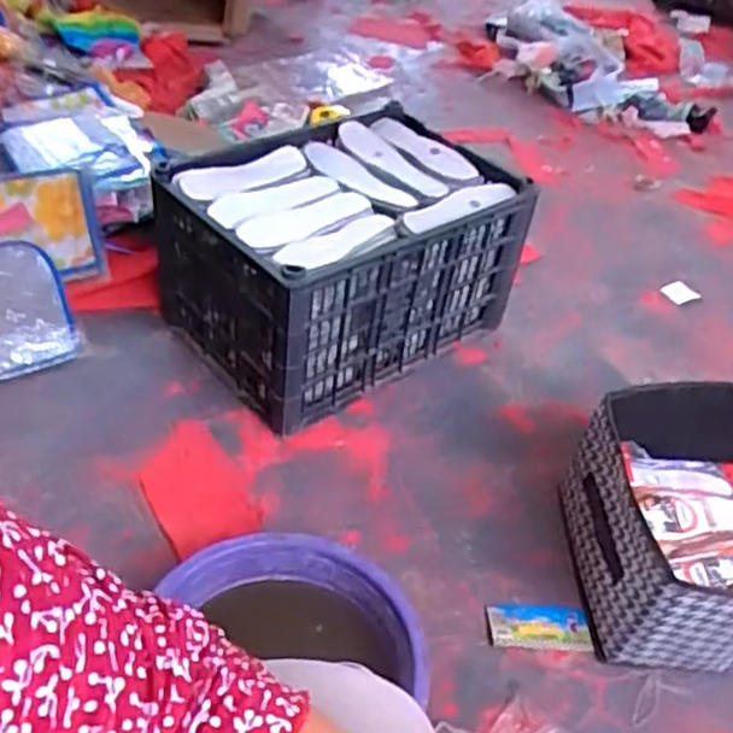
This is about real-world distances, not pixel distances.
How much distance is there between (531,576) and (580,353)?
47.8 centimetres

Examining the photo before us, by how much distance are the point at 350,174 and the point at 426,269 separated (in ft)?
0.851

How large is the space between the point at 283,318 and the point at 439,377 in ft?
1.142

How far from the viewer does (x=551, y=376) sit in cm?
131.0

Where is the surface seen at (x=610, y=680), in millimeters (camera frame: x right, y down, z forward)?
(278, 358, 890)

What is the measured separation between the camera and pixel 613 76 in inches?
79.75

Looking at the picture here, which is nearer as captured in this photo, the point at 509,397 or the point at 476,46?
the point at 509,397

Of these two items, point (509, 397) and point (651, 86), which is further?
point (651, 86)

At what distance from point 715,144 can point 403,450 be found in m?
1.428

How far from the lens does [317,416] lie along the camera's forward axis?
119.3 cm

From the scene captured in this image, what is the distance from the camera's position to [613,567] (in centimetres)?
91.4

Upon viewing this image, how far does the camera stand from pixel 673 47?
2.473 metres

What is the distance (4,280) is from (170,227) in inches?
15.85

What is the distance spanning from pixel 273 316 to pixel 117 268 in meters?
0.519

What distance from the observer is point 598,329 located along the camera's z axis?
139.3 centimetres

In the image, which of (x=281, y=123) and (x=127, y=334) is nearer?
(x=127, y=334)

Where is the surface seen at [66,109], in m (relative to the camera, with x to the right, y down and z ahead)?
(-0.699, -0.601, 1.821)

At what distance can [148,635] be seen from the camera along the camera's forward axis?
0.293 metres

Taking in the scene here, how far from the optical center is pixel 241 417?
1166 mm

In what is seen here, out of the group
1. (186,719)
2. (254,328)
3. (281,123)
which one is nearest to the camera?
(186,719)

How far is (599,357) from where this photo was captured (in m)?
1.338

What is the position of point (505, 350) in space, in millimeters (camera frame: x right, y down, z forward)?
(236, -28, 1324)

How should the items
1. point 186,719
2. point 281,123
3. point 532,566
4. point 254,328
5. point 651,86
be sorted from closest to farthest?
point 186,719 < point 532,566 < point 254,328 < point 281,123 < point 651,86
